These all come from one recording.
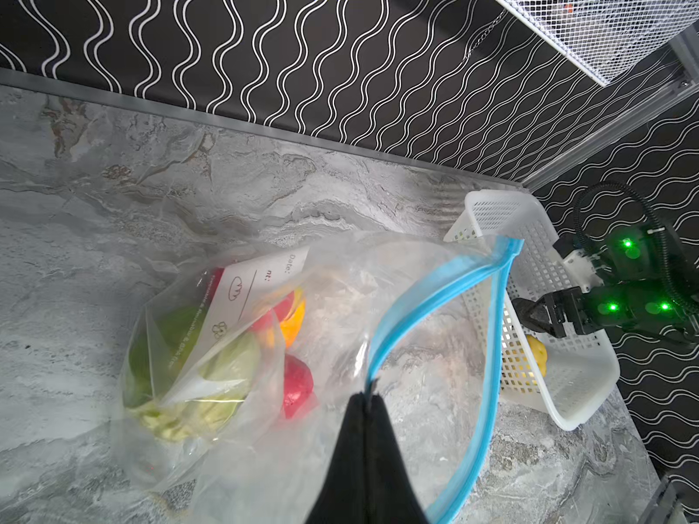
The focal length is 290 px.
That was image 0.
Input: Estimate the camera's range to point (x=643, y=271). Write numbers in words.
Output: thirty-six centimetres
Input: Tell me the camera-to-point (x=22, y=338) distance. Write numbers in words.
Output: twenty-six centimetres
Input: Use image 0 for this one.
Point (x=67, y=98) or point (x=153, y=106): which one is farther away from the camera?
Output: point (x=153, y=106)
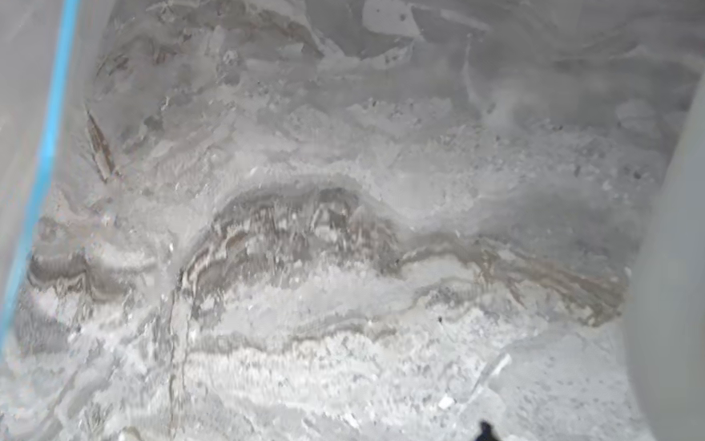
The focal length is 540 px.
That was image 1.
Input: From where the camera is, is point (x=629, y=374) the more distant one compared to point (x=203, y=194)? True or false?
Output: false
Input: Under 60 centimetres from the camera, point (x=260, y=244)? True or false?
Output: true
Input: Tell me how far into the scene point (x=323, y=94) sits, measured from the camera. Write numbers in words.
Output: twenty-eight centimetres
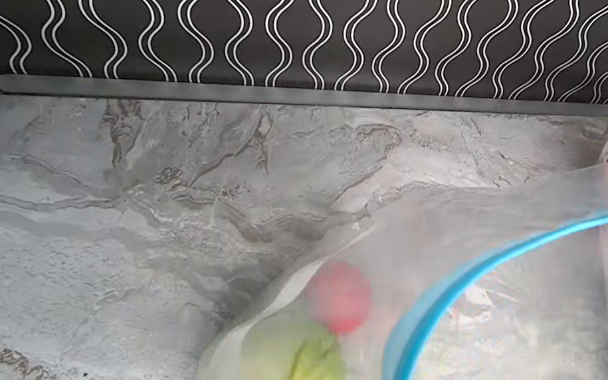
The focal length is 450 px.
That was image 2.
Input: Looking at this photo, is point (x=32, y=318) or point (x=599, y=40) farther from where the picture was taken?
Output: point (x=599, y=40)
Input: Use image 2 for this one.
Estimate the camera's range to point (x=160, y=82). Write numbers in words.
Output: fifty-four centimetres
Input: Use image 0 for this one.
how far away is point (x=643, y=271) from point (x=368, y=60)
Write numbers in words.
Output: forty-seven centimetres
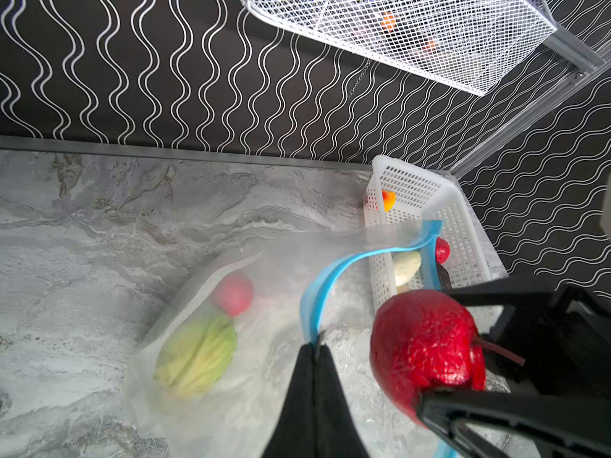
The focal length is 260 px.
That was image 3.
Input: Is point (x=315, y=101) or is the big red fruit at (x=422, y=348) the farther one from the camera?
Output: point (x=315, y=101)
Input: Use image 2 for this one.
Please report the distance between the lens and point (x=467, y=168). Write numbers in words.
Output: fifty centimetres
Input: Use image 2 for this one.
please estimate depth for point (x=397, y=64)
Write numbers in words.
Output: fifty-four centimetres
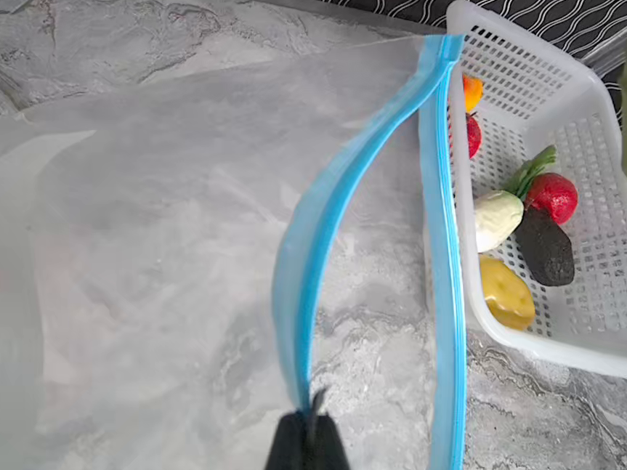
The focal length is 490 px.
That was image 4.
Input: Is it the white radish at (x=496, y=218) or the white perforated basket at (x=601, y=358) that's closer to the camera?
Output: the white perforated basket
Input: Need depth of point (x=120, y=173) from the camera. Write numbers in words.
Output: thirty-nine centimetres
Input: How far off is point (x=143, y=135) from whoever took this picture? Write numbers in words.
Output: forty-one centimetres
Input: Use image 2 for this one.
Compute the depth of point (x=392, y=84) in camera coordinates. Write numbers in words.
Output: fifty-six centimetres
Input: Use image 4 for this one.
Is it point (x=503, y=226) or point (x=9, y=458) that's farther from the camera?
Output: point (x=503, y=226)
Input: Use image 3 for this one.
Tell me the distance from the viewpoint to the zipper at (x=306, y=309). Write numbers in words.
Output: ten centimetres
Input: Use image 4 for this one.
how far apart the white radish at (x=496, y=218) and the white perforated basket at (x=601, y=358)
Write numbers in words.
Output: fifteen centimetres
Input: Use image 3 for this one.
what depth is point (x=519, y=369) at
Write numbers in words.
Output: sixteen centimetres
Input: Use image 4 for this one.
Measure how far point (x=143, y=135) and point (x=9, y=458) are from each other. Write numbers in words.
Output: twenty-three centimetres
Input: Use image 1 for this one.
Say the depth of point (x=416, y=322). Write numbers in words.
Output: twenty-six centimetres
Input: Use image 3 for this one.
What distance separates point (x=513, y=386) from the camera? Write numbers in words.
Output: sixteen centimetres
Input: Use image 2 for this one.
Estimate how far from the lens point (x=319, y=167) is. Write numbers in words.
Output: forty-nine centimetres
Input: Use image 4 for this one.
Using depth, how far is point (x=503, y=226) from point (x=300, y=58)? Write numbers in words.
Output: twenty-eight centimetres
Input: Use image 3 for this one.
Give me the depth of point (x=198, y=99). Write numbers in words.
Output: forty-three centimetres
